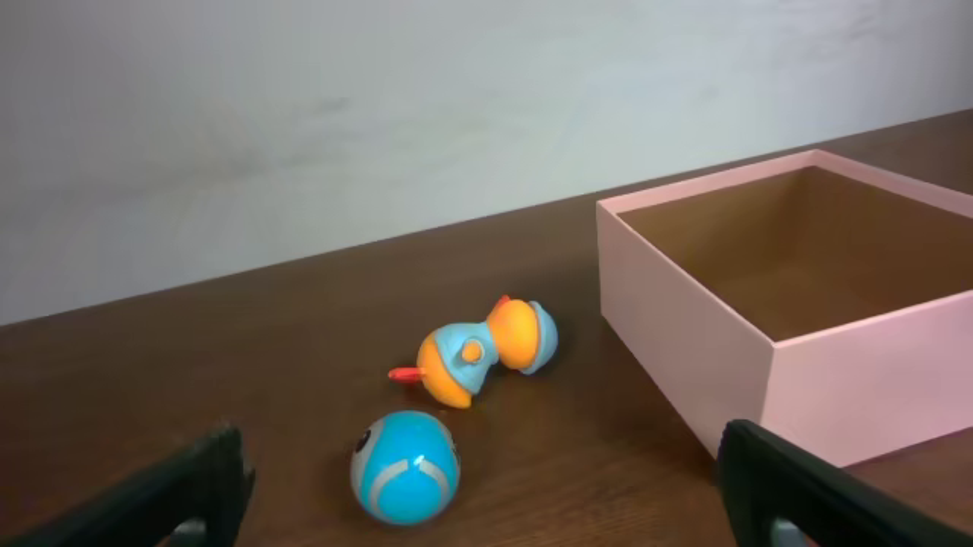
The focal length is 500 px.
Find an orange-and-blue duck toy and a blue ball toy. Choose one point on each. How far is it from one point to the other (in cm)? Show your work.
Orange-and-blue duck toy: at (511, 341), depth ≈ 34.6 cm
Blue ball toy: at (403, 461), depth ≈ 24.9 cm
Difference across the image ≈ 7.6 cm
Depth difference = 34.6 − 24.9 = 9.7 cm
Straight-line distance = √(difference across the image² + depth difference²) = √(7.6² + 9.7²) = 12.3 cm
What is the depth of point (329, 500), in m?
0.299
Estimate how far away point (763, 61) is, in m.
0.612
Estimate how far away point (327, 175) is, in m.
0.576
